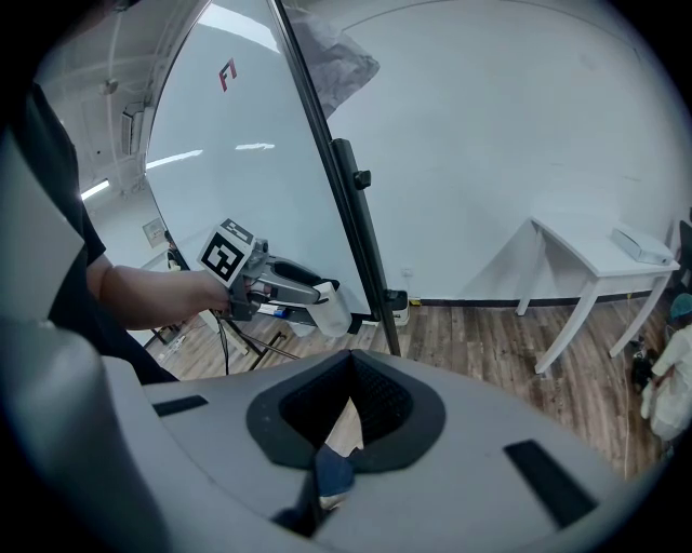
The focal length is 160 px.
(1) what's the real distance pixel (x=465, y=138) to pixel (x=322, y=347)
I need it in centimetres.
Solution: 178.9 cm.
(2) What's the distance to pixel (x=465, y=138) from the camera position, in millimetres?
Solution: 621 mm.
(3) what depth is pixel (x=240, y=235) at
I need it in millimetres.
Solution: 207 mm.
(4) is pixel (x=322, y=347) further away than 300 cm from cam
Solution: No.
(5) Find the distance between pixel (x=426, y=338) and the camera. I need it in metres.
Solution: 1.127 m.
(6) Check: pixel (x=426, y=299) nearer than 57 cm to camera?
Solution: No.
